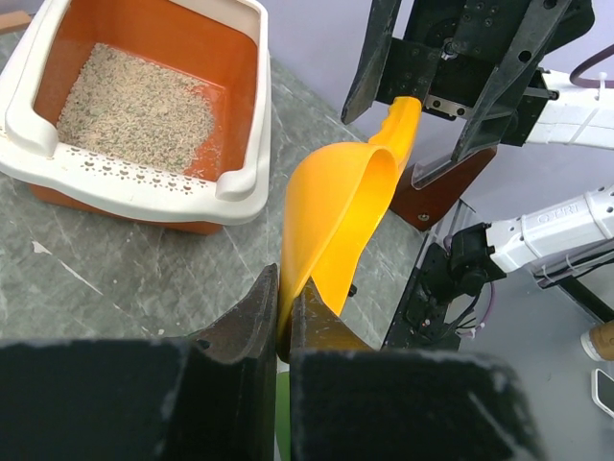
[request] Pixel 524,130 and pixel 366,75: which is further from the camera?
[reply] Pixel 524,130
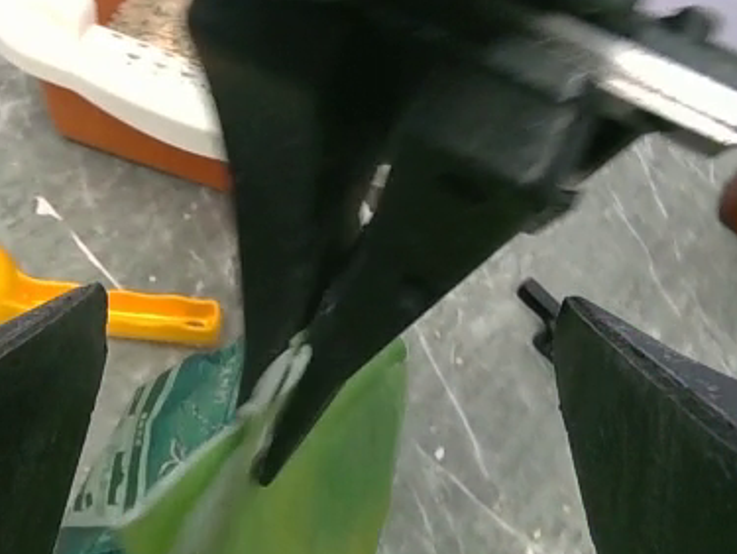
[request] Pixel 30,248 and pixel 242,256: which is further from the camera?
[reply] Pixel 30,248
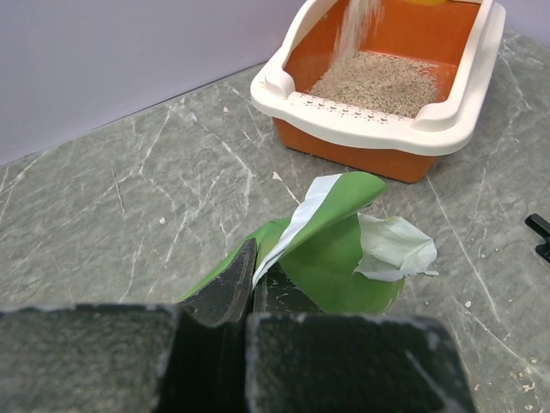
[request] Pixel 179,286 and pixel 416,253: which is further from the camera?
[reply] Pixel 179,286
